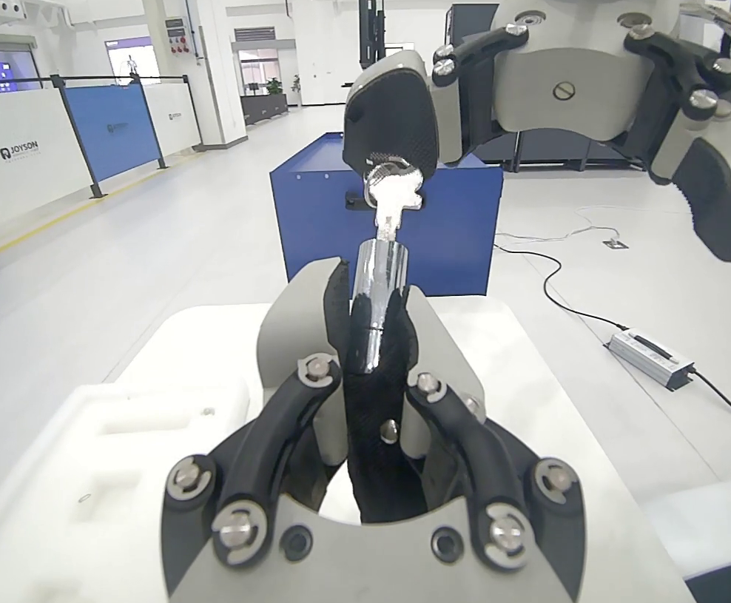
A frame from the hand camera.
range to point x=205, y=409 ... 40 centimetres
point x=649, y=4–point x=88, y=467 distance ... 52 centimetres
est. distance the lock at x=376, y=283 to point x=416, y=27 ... 700 centimetres
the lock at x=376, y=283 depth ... 12 centimetres
